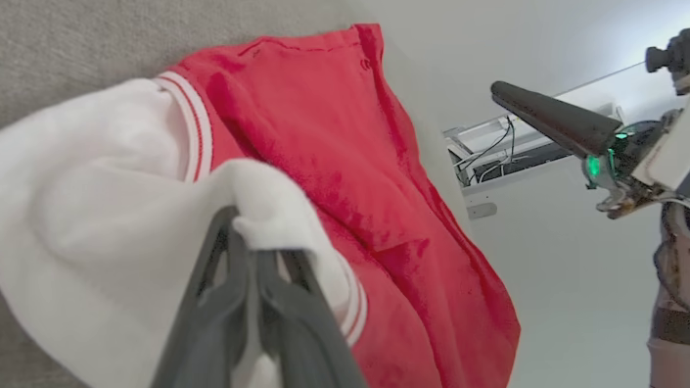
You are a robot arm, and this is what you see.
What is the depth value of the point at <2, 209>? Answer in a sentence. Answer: The distance between the lens and the point at <2, 209> is 10.9cm.
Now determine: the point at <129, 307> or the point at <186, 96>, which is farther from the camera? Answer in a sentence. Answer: Measured from the camera, the farther of the point at <129, 307> and the point at <186, 96> is the point at <186, 96>.
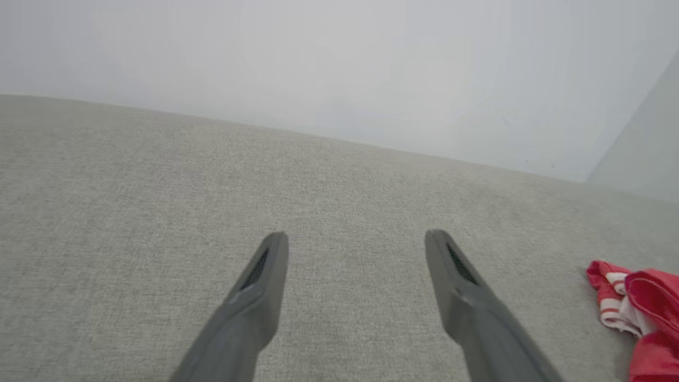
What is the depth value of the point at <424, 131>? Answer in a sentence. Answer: The distance between the lens and the point at <424, 131> is 59.7cm.
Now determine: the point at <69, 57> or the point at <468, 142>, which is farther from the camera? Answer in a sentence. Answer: Measured from the camera, the farther of the point at <69, 57> and the point at <468, 142> is the point at <468, 142>.
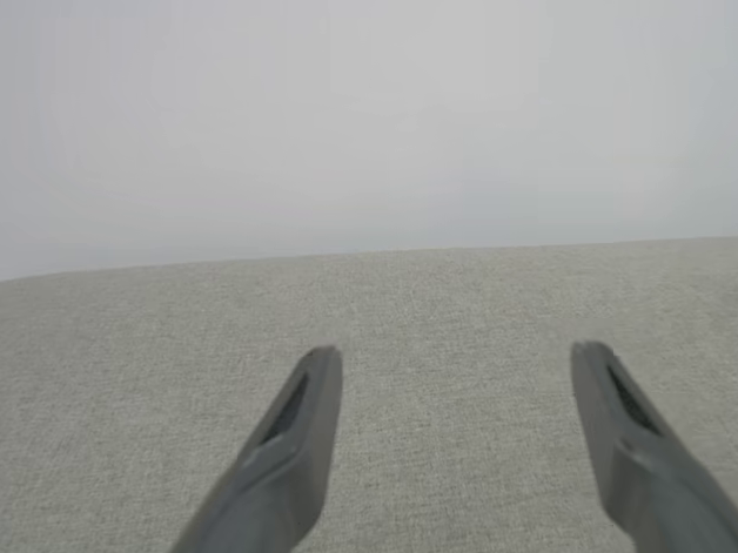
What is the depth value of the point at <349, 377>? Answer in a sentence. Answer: The distance between the lens and the point at <349, 377> is 29.5cm.
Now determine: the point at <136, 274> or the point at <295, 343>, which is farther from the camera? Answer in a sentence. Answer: Measured from the camera, the farther of the point at <136, 274> and the point at <295, 343> is the point at <136, 274>.
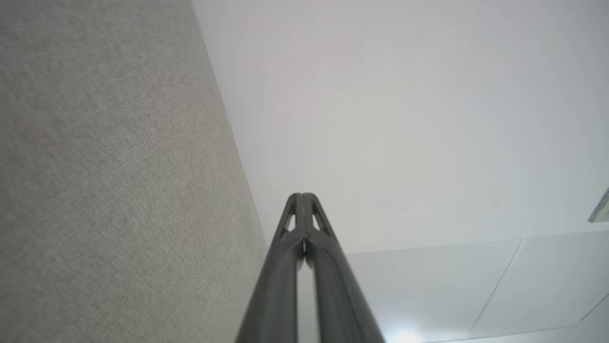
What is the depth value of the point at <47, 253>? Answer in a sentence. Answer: The distance between the lens and the point at <47, 253> is 11.7cm.
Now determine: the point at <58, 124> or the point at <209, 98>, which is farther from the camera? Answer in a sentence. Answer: Measured from the camera, the farther of the point at <58, 124> and the point at <209, 98> is the point at <209, 98>.
